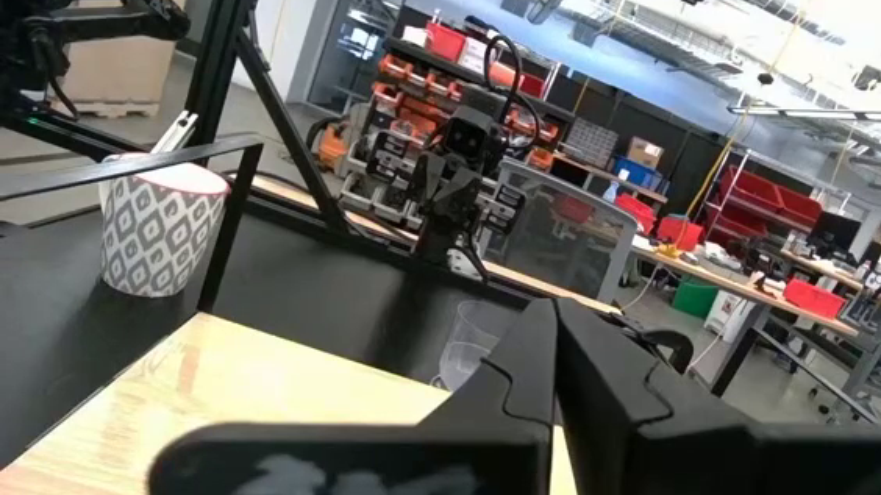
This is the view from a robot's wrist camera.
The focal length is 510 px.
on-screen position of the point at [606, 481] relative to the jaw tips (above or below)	Below.
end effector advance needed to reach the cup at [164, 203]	29.8 centimetres.
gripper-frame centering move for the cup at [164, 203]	28.8 centimetres to the left, 6.8 centimetres down.
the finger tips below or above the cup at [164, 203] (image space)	Below.
